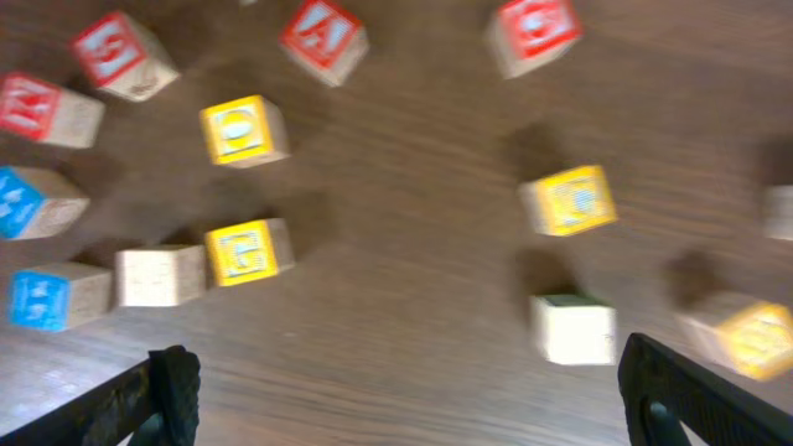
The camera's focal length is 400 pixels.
With col = 1 - int(2 * x / width), which index would the wooden cube located at [42, 203] get, column 0 or column 1? Answer: column 1
Wedging a spacer between the plain wood-coloured block located at [161, 271] and the wooden cube located at [42, 203], should it be placed just left or right of the plain wood-coloured block located at [161, 271] in the image? Answer: left
If you swept your gaze across the photo from one side edge to the other, which edge, left or right, should you start from to reach the plain wood-coloured block located at [161, 271] as early as possible? Answer: left
